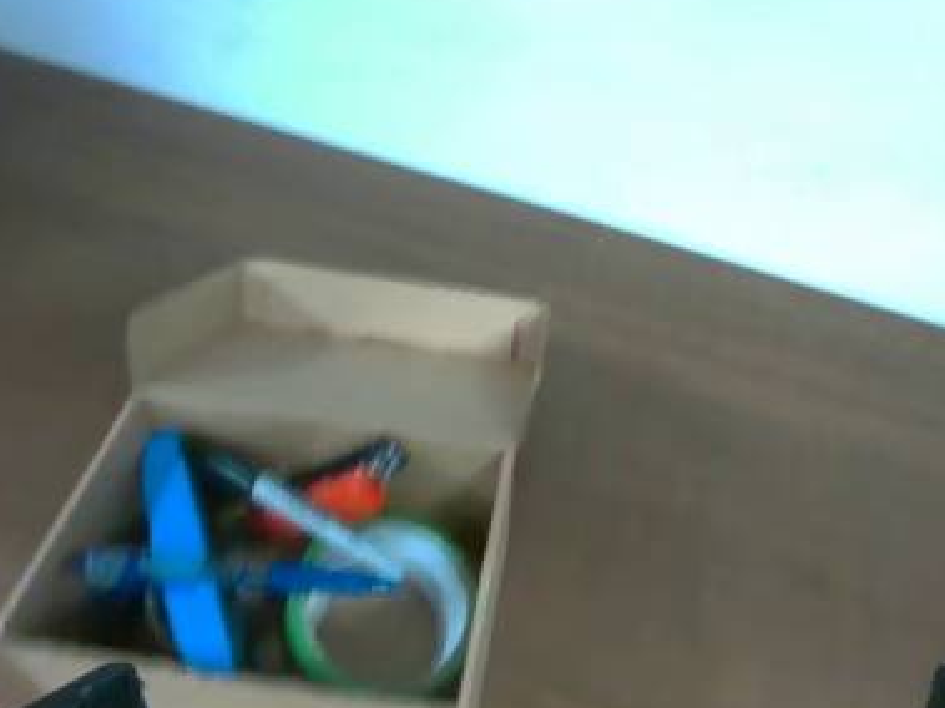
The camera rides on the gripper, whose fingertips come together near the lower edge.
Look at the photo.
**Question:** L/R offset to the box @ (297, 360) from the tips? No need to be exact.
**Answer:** 15 cm to the left

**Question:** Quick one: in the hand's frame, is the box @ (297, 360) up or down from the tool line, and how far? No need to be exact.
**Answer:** 10 cm down

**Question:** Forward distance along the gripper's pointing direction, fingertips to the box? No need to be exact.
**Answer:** 37 cm

